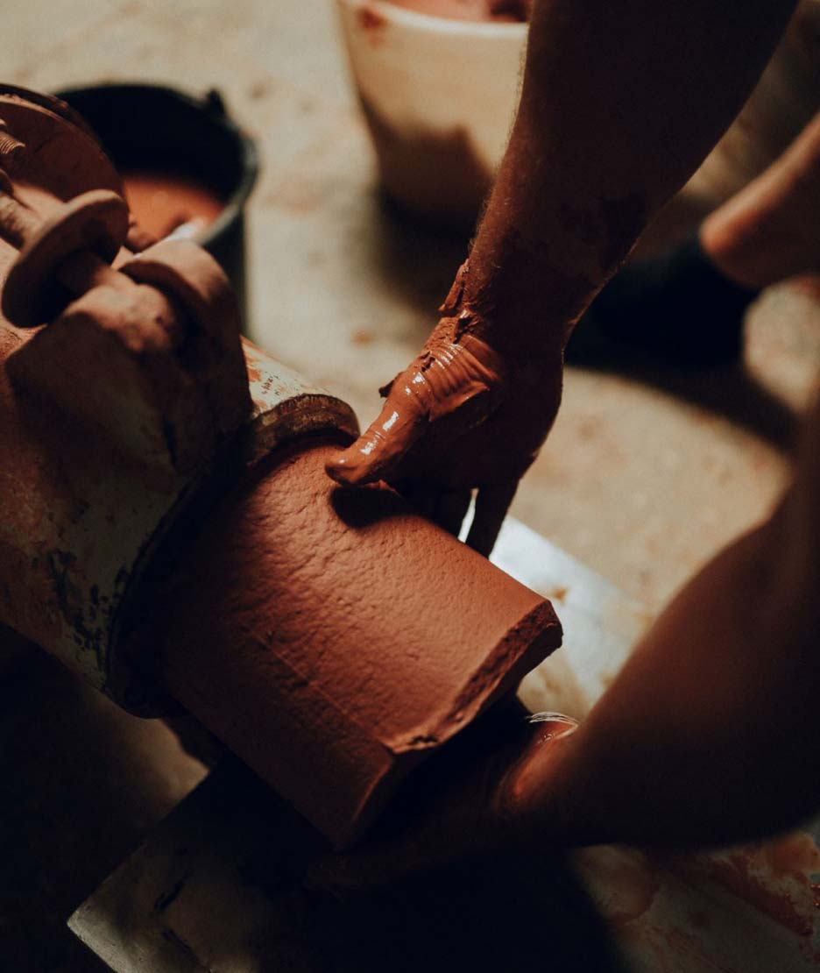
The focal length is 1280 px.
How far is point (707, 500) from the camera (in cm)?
105.7
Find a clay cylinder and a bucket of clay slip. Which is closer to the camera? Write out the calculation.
Clay cylinder: at (340, 636), depth ≈ 58.9 cm
Bucket of clay slip: at (178, 164), depth ≈ 108.0 cm
Depths: 58.9 < 108.0
Closer: clay cylinder
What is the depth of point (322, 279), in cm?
120.7
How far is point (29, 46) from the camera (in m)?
1.400
